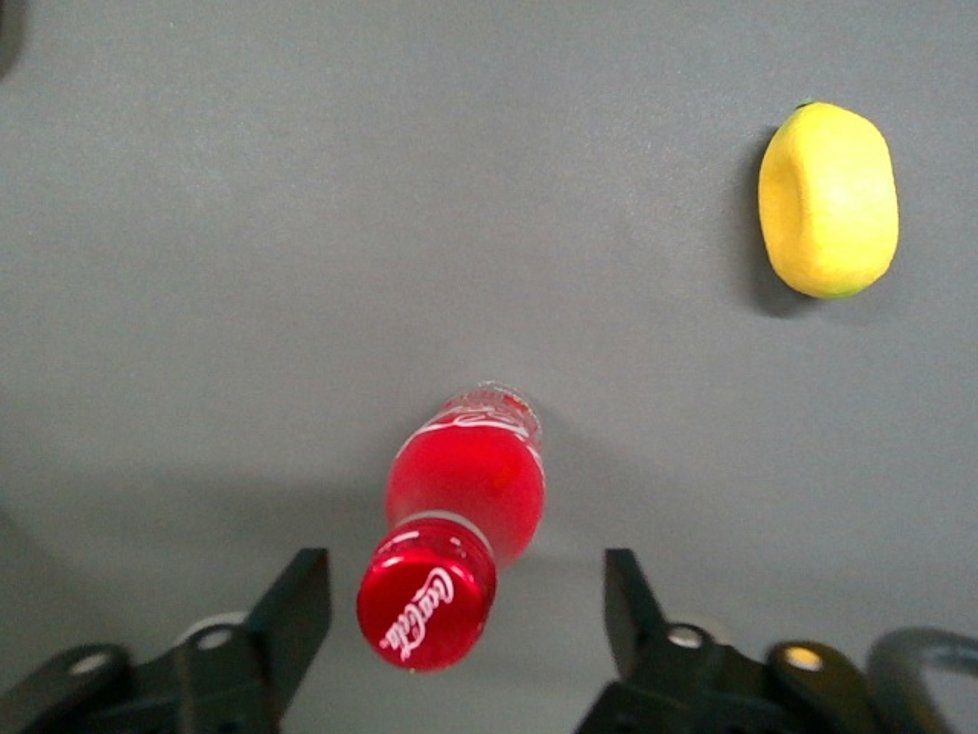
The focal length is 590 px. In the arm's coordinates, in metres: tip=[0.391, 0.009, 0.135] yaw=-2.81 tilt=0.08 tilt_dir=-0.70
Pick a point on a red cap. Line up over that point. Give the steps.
Red cap: pixel (427, 595)
Going straight down, the gripper lands at: (459, 569)
Error right in the image ≈ -0.001 m
Error up in the image ≈ 0.013 m (measured parallel to the ground, though from here the point appears below the landing spot)
Image right, in the arm's axes = (cos(yaw), sin(yaw)) = (cos(-2.81), sin(-2.81)) = (-0.946, -0.326)
Image up, in the arm's axes = (-sin(yaw), cos(yaw)) = (0.326, -0.946)
Move = error right · image right + error up · image up = -0.001 · (-0.946, -0.326) + 0.013 · (0.326, -0.946) = (0.005, -0.012) m
New position = tip + move = (0.391, 0.009) + (0.005, -0.012) = (0.396, -0.003) m
Distance to move = √(0.005² + (-0.012)²) = 0.013 m
Already lined up (within 0.02 m)? 0.013 < 0.02, so yes
